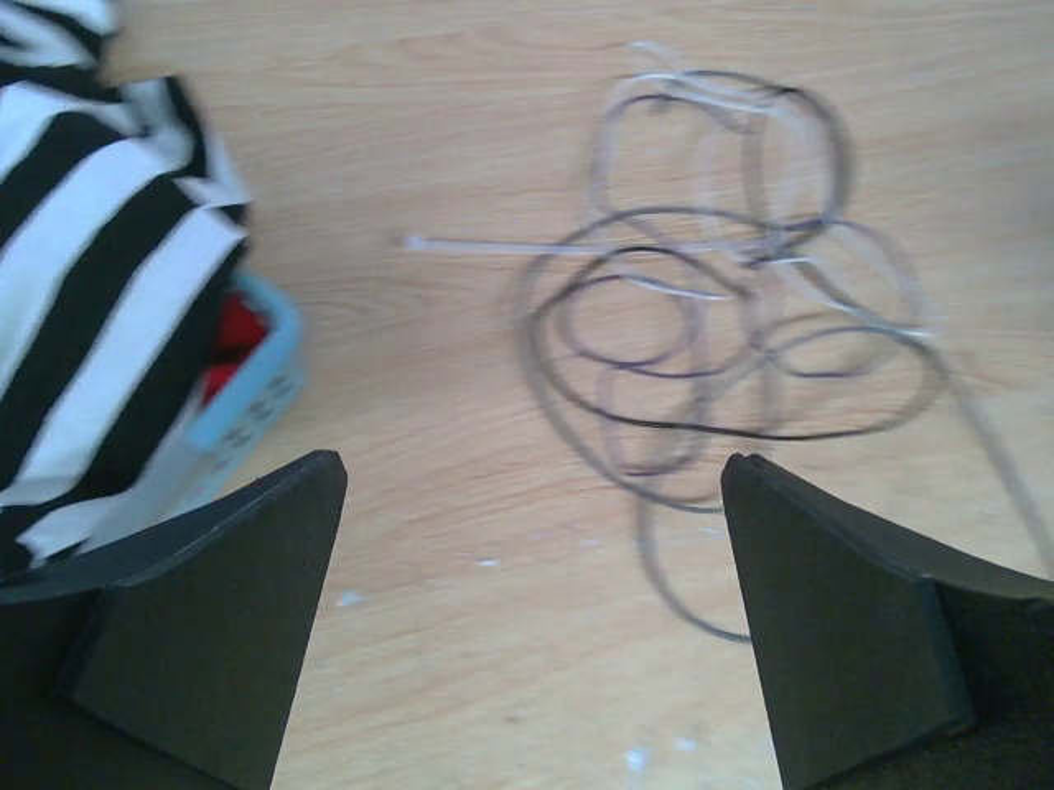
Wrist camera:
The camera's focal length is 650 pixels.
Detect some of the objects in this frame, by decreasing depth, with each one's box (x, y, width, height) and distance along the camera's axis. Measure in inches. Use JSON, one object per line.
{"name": "tangled gray cable", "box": [408, 43, 646, 599], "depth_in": 14.7}
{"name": "red cloth", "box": [203, 291, 65, 112], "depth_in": 10.4}
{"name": "light blue plastic basket", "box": [168, 273, 138, 244], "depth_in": 9.5}
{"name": "black and white striped cloth", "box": [0, 0, 247, 576], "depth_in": 9.0}

